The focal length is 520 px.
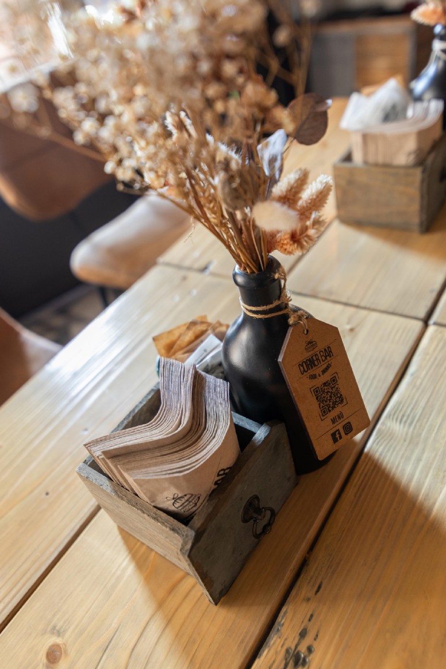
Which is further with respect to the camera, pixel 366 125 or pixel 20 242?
pixel 20 242

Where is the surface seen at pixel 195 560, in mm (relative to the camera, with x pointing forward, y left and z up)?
(545, 29, -236)

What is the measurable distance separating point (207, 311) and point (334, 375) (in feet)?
1.48

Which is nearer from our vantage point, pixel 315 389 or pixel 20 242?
pixel 315 389

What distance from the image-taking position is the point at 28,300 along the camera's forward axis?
109 inches

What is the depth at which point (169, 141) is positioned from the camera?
0.49m

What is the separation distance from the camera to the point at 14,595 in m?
0.68

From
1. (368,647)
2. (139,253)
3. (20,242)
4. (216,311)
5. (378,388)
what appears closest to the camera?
(368,647)

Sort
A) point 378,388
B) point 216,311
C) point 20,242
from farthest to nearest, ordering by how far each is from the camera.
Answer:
point 20,242, point 216,311, point 378,388

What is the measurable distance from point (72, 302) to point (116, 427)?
235 cm

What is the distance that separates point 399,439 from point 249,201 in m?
0.43

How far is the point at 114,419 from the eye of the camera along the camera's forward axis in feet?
2.92

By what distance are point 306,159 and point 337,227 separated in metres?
0.34

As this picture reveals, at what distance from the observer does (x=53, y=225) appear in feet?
9.06

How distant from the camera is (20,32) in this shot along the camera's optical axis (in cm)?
43

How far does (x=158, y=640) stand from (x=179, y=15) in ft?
2.04

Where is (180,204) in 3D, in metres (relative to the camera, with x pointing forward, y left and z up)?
(0.56, 0.05, 0.14)

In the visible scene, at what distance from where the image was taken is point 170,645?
59 centimetres

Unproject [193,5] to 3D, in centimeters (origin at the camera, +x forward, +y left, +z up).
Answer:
(36, 2, 23)

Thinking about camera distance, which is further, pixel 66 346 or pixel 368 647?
pixel 66 346

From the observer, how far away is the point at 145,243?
1914 millimetres

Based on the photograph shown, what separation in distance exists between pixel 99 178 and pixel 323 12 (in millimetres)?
2095

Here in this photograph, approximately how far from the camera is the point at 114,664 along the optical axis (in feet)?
1.92
